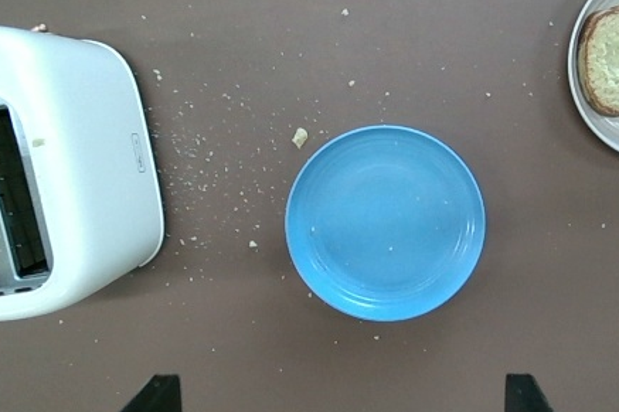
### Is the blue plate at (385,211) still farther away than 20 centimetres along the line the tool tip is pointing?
yes

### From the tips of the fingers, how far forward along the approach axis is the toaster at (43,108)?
24.0 centimetres ahead.

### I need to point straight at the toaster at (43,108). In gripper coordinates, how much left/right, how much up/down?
The gripper should go 23.5 centimetres left and 9.3 centimetres up.

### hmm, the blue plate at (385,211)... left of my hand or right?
It's right for the blue plate at (385,211).

